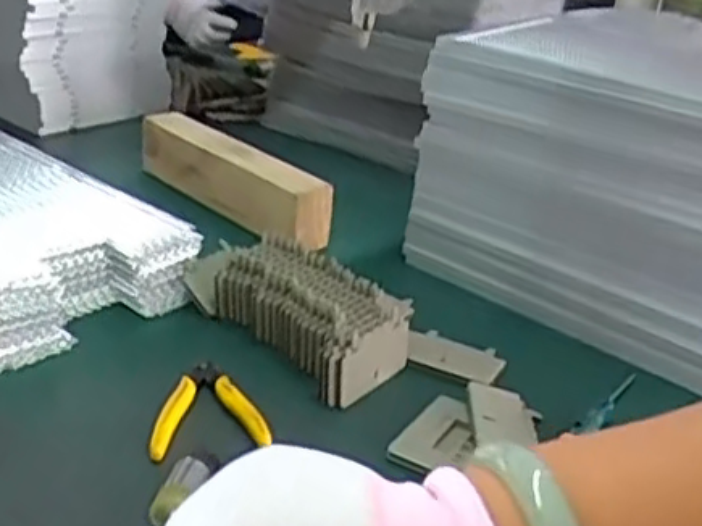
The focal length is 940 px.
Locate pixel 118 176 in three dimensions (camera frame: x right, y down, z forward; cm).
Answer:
(-29.3, -10.9, 118.7)

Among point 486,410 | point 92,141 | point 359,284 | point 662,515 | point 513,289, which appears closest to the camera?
point 662,515

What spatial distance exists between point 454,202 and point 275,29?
522 mm

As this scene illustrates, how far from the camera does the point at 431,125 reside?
2.736ft

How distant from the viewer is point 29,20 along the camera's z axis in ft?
3.636

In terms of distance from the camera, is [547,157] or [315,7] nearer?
[547,157]

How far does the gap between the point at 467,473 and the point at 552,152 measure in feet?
1.666

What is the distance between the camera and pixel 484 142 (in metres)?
0.802

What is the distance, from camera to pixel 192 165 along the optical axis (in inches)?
39.49

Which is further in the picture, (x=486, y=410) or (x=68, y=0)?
(x=68, y=0)

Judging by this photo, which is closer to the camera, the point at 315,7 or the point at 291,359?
the point at 291,359

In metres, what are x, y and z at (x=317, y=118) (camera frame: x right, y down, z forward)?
(-0.046, -0.196, 1.274)

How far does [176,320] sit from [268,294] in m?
0.090

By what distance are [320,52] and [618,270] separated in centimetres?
60.8

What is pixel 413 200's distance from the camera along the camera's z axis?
0.879 m

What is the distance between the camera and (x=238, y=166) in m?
0.951

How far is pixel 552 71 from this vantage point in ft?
2.436

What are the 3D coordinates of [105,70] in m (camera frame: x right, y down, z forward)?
(-0.307, -0.241, 1.179)

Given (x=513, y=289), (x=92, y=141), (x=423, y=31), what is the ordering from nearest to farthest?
(x=513, y=289), (x=423, y=31), (x=92, y=141)

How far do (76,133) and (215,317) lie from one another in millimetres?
499

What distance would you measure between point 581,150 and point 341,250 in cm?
29.9

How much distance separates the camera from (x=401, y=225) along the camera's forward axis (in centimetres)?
91.5

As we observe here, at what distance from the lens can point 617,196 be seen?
28.74 inches
